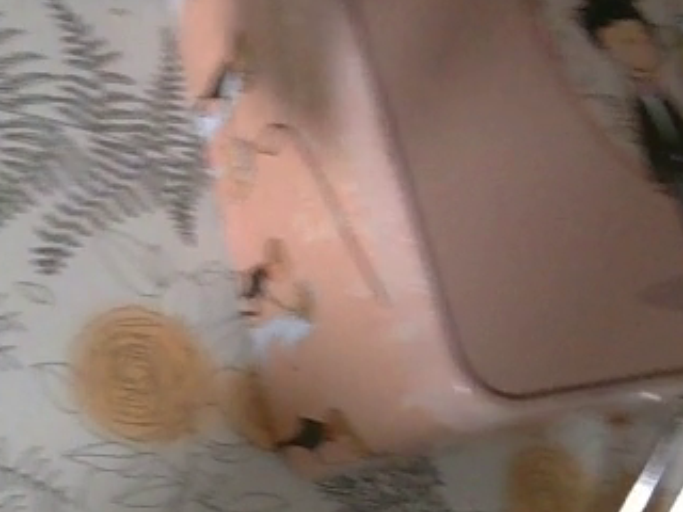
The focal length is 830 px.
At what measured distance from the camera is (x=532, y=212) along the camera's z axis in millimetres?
203

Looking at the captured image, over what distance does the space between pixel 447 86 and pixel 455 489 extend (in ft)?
0.42

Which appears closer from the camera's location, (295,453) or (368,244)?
(368,244)

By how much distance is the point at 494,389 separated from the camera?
0.570 feet

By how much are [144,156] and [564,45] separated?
0.12 metres

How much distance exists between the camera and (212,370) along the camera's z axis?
0.24 meters

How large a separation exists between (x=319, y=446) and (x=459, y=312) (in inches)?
2.62

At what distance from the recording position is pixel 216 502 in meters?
0.22

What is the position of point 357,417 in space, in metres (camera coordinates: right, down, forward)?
(0.004, 0.040, 0.204)

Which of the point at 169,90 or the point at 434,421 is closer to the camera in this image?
the point at 434,421

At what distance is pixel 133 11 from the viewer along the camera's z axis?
277 mm

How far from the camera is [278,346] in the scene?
232 mm

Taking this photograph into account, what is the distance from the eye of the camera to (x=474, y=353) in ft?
0.57

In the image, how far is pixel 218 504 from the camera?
0.725ft

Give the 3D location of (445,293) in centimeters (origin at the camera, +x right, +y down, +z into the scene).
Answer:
(2.1, 0.8, 17.8)

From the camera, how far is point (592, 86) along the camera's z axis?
0.23m

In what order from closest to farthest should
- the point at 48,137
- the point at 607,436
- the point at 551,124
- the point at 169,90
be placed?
the point at 551,124
the point at 48,137
the point at 169,90
the point at 607,436

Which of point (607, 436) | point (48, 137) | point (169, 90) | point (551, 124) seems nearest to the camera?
point (551, 124)

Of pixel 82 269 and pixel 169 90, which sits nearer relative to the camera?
pixel 82 269

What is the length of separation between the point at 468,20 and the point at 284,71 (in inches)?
1.88

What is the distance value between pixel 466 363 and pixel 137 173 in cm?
12.7

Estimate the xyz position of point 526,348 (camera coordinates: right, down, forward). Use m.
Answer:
(0.040, 0.020, 0.183)

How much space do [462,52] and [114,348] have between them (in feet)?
0.39
